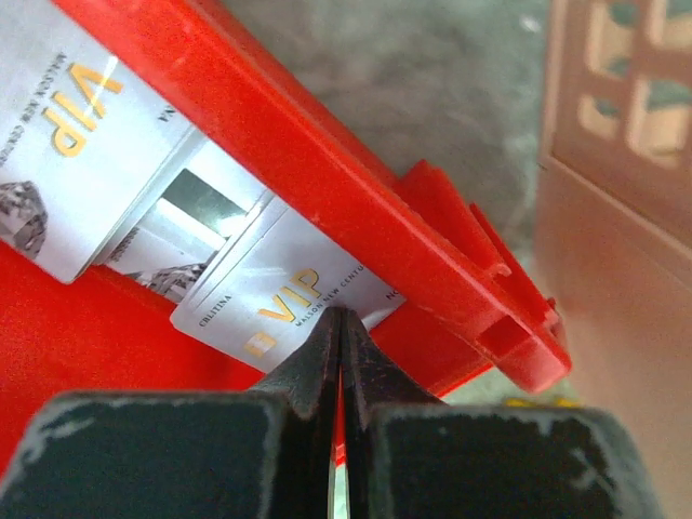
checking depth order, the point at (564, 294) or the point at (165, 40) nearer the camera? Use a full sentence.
When the point at (564, 294) and the point at (165, 40) are compared by distance to the camera, the closer is the point at (165, 40).
